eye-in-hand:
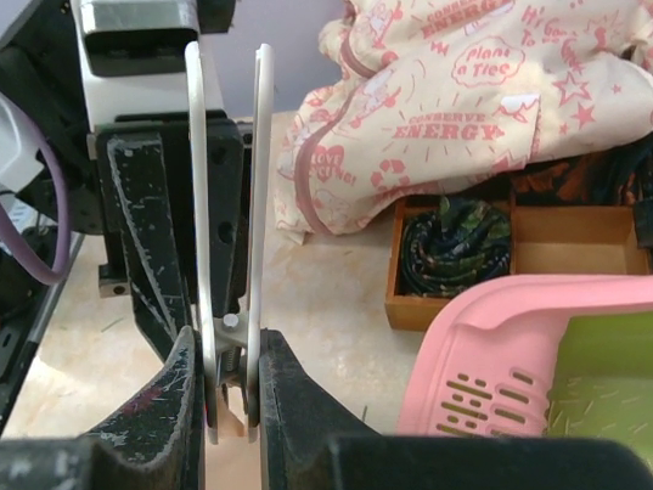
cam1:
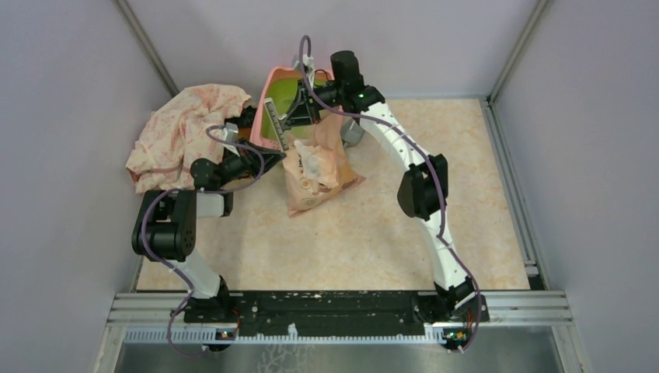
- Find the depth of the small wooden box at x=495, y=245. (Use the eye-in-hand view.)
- 39.2 cm
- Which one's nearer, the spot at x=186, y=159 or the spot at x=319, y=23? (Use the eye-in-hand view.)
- The spot at x=186, y=159
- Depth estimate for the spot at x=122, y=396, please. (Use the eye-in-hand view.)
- 45.7 cm
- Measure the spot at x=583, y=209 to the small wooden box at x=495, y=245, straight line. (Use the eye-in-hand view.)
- 8.0 cm
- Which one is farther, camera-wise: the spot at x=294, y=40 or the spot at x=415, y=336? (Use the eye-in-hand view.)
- The spot at x=294, y=40
